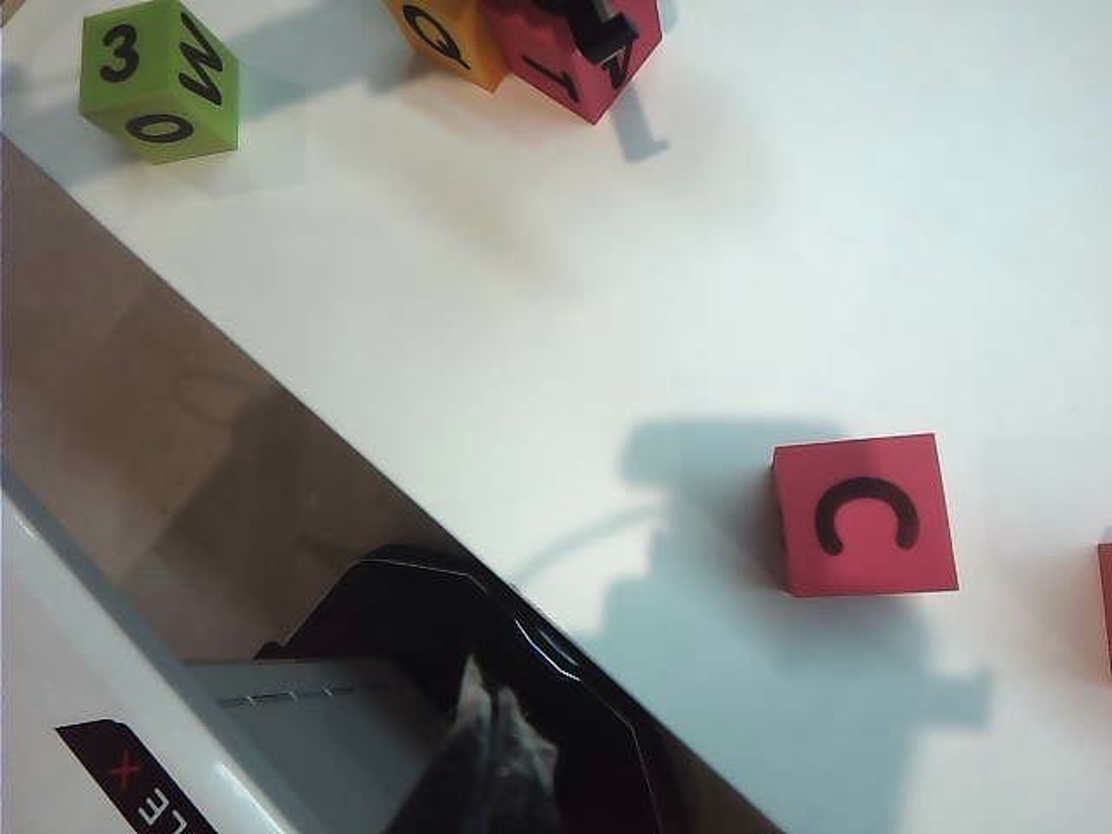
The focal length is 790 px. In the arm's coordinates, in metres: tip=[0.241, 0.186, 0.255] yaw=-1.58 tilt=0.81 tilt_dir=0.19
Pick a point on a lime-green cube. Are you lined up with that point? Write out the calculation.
Lime-green cube: pixel (160, 77)
Spot straight below the gripper: (668, 641)
Gap right in the picture ≈ -0.219 m
Gap up in the picture ≈ 0.242 m
Picture right, in the arm's axes = (cos(yaw), sin(yaw)) = (cos(-1.58), sin(-1.58)) = (-0.009, -1.000)
Picture up, in the arm's axes = (-sin(yaw), cos(yaw)) = (1.000, -0.009)
Move = gap right · picture right + gap up · picture up = -0.219 · (-0.009, -1.000) + 0.242 · (1.000, -0.009) = (0.244, 0.217) m
Target = tip + move = (0.241, 0.186) + (0.244, 0.217) = (0.485, 0.403) m
Length of the move = √(0.244² + 0.217²) = 0.327 m
Lined up (within 0.02 m)? 0.327 ≥ 0.02, so no
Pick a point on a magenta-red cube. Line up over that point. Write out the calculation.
Magenta-red cube: pixel (862, 503)
Spot straight below the gripper: (668, 641)
Gap right in the picture ≈ 0.070 m
Gap up in the picture ≈ 0.048 m
Picture right, in the arm's axes = (cos(yaw), sin(yaw)) = (cos(-1.58), sin(-1.58)) = (-0.009, -1.000)
Picture up, in the arm's axes = (-sin(yaw), cos(yaw)) = (1.000, -0.009)
Move = gap right · picture right + gap up · picture up = 0.070 · (-0.009, -1.000) + 0.048 · (1.000, -0.009) = (0.047, -0.070) m
Target = tip + move = (0.241, 0.186) + (0.047, -0.070) = (0.288, 0.116) m
Length of the move = √(0.047² + (-0.070)²) = 0.084 m
Already lined up (within 0.02 m)? 0.084 ≥ 0.02, so no
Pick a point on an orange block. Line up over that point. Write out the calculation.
Orange block: pixel (445, 30)
Spot straight below the gripper: (668, 641)
Gap right in the picture ≈ -0.087 m
Gap up in the picture ≈ 0.253 m
Picture right, in the arm's axes = (cos(yaw), sin(yaw)) = (cos(-1.58), sin(-1.58)) = (-0.009, -1.000)
Picture up, in the arm's axes = (-sin(yaw), cos(yaw)) = (1.000, -0.009)
Move = gap right · picture right + gap up · picture up = -0.087 · (-0.009, -1.000) + 0.253 · (1.000, -0.009) = (0.254, 0.085) m
Target = tip + move = (0.241, 0.186) + (0.254, 0.085) = (0.495, 0.271) m
Length of the move = √(0.254² + 0.085²) = 0.268 m
Already lined up (within 0.02 m)? 0.268 ≥ 0.02, so no
